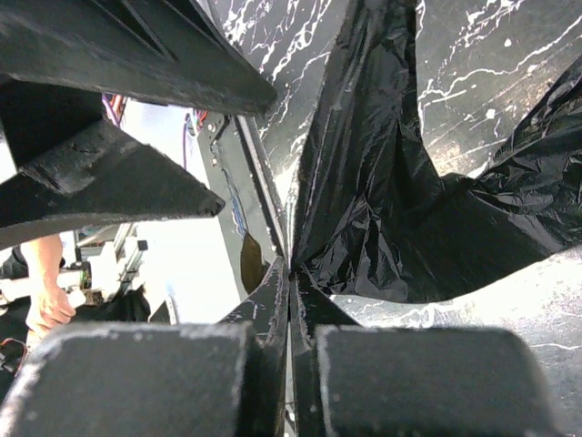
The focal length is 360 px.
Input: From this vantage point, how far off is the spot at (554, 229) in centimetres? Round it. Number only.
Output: 23
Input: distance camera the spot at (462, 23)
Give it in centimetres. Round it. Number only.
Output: 28
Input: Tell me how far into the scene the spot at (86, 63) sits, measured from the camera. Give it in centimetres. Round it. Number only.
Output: 9
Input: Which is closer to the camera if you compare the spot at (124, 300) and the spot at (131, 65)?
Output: spot at (131, 65)
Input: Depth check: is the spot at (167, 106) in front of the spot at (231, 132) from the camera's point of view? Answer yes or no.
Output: no
